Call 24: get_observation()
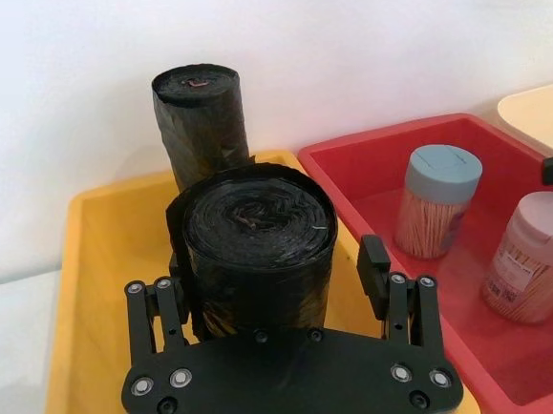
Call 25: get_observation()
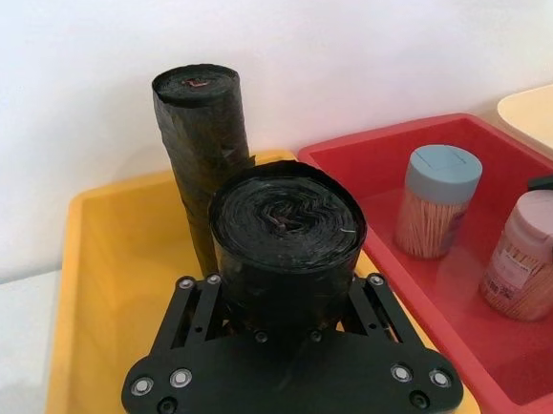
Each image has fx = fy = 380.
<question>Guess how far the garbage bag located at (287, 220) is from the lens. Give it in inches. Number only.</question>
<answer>4.7</answer>
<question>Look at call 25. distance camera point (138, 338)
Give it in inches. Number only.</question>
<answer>10.1</answer>
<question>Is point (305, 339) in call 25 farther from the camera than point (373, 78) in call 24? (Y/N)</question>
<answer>N.</answer>
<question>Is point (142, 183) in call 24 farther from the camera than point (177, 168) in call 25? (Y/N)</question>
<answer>Y.</answer>
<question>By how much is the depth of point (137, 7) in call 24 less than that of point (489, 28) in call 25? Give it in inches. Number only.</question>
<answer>3.9</answer>
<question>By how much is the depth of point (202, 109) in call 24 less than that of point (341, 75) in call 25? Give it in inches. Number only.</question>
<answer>5.6</answer>
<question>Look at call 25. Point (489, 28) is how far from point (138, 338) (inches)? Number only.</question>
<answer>15.5</answer>
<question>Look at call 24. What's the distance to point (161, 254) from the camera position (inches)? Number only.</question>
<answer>12.5</answer>
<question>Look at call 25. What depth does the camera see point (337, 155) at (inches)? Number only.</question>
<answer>12.8</answer>
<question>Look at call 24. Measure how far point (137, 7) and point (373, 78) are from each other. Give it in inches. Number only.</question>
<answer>7.8</answer>
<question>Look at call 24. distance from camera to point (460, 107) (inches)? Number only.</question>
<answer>15.2</answer>
